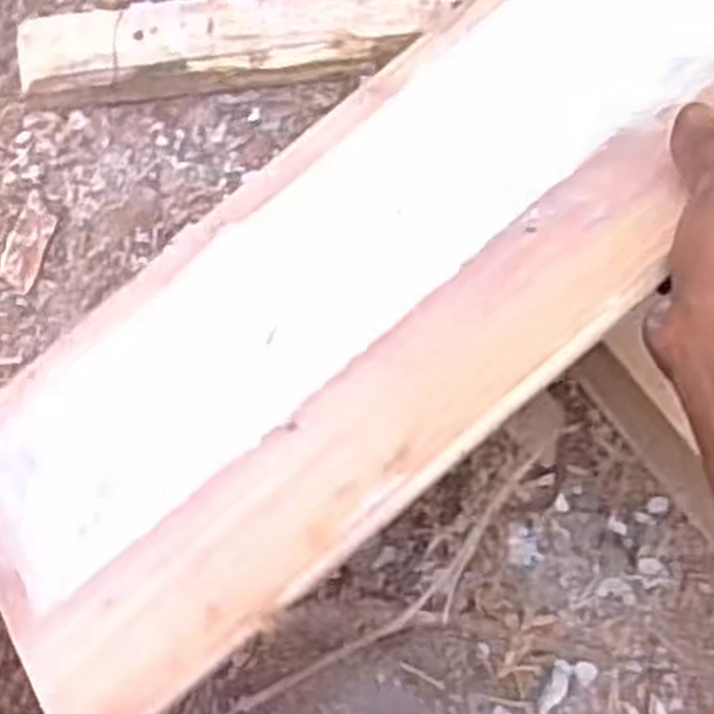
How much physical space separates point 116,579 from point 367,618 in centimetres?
21.7

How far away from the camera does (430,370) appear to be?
1.547ft

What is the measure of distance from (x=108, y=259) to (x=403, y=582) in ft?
0.961

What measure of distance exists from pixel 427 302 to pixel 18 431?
255 mm

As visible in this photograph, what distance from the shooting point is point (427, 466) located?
1.412ft

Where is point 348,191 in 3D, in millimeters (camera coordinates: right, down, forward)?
(-6, -96, 613)

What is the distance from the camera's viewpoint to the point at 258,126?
2.480 feet

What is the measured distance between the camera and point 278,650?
617 mm

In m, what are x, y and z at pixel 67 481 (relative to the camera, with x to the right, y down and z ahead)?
(-0.151, 0.065, 0.528)

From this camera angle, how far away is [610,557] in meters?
0.666

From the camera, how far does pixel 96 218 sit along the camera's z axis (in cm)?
71.6

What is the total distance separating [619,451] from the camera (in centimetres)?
69.2

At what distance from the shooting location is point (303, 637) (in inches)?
24.50

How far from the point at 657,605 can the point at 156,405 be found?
0.328 meters

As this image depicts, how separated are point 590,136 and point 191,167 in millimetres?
306

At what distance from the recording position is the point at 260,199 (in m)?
0.667

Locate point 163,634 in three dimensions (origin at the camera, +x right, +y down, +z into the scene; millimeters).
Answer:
(-79, 113, 416)

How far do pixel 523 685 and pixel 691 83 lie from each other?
0.342 metres
